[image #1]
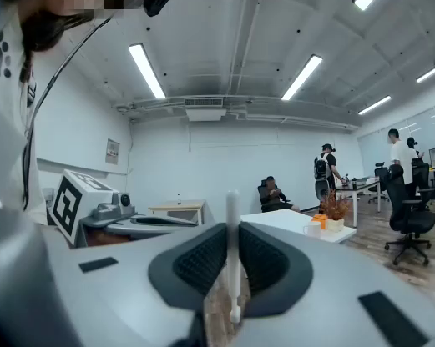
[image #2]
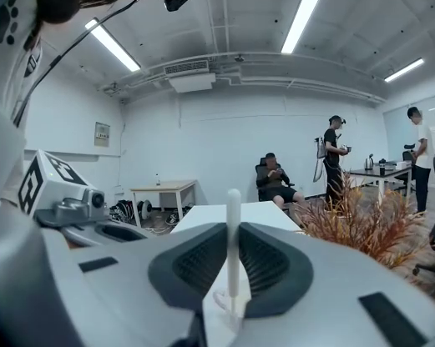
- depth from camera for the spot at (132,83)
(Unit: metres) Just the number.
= 2.23
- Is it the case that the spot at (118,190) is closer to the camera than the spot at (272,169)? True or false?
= False
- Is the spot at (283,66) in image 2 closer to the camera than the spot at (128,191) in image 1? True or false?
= True
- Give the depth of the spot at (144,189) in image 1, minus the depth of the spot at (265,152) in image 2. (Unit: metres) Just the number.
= 0.50
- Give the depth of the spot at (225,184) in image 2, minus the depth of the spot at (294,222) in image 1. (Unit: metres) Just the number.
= 1.84
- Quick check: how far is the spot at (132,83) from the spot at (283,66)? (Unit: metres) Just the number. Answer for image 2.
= 3.60
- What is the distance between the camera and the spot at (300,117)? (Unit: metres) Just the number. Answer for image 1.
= 2.84
